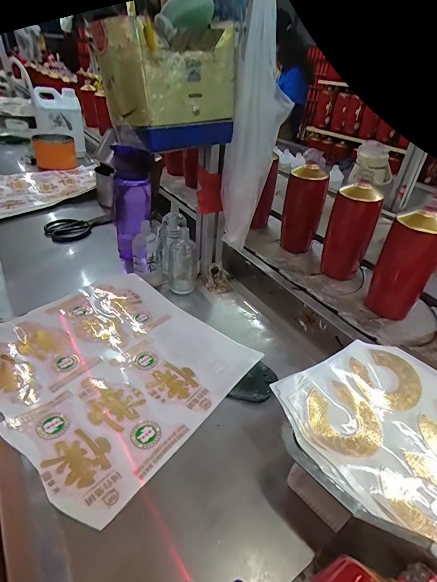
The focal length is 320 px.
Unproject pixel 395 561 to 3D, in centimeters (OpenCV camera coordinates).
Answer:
(12.0, 18.2, 21.7)

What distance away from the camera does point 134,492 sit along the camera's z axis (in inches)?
12.74

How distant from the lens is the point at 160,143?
1.380ft

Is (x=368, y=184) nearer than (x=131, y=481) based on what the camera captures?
No

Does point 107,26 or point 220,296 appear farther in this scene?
point 220,296

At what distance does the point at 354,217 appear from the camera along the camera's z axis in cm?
57.4

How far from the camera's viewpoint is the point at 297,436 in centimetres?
32.4

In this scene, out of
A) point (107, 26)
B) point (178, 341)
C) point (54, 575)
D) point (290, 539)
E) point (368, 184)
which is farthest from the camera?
point (368, 184)

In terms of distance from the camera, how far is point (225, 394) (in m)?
0.43

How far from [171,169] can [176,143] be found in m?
0.65

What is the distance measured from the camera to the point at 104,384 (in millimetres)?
425

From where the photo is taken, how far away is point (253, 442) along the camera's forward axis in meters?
0.38

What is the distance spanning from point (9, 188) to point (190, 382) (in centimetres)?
77.8

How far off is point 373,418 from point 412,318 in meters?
0.28

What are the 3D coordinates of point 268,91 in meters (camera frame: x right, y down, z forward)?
(0.063, -0.255, 0.411)

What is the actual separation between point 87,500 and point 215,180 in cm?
46.4

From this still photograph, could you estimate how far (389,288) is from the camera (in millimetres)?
538

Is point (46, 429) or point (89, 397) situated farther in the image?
point (89, 397)

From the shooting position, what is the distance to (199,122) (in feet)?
1.42

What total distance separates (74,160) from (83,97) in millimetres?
482

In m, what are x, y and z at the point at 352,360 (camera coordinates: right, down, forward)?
(0.172, 0.090, 0.416)

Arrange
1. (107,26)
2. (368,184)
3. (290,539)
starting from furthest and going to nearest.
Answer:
(368,184) > (107,26) > (290,539)

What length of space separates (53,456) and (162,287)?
342 mm
